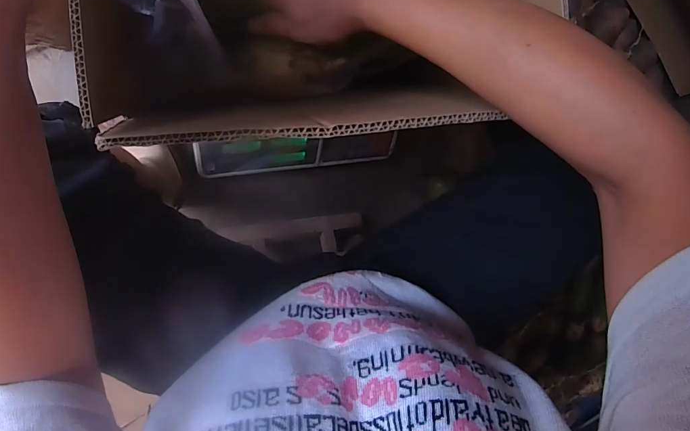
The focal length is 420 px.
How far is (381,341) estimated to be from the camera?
258 millimetres

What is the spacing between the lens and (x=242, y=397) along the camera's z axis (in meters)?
0.219

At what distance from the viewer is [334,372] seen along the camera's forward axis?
0.789 feet

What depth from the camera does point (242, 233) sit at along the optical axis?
0.650m

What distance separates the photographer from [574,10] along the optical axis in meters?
0.658

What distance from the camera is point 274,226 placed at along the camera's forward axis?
663mm

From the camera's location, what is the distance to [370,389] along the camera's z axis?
0.231 metres

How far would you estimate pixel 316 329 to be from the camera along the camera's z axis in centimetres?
28.0
